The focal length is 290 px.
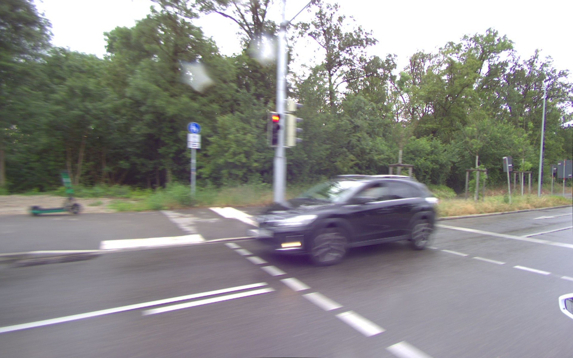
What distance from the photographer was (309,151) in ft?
50.8

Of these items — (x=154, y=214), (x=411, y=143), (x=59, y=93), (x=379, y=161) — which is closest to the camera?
(x=154, y=214)

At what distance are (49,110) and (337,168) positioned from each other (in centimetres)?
1499

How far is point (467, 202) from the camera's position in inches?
516

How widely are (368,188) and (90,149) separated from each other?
52.4 ft

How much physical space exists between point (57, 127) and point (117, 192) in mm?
6062

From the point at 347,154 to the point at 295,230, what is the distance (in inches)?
544

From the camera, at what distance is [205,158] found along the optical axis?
15828 millimetres

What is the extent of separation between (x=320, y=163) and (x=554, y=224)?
1101 centimetres

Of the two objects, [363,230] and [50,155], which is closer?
[363,230]

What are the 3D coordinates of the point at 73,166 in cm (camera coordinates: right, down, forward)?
(-1166, -76, 1595)

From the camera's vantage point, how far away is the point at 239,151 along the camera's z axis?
1443cm

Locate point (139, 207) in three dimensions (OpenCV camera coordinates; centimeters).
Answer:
(-515, 88, 1016)

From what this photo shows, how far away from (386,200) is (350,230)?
99cm

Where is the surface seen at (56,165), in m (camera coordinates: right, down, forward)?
(-11.88, -0.76, 15.01)

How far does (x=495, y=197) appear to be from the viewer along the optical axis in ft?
49.9

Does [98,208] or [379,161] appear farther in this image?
[379,161]

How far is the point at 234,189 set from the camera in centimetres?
1292

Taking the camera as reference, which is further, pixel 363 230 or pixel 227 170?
pixel 227 170

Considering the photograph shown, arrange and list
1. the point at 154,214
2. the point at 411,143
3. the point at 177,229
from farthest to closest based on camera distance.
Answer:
1. the point at 411,143
2. the point at 154,214
3. the point at 177,229

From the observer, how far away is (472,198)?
1463 cm

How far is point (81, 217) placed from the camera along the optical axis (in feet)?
27.0

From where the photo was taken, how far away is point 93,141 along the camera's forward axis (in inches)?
623
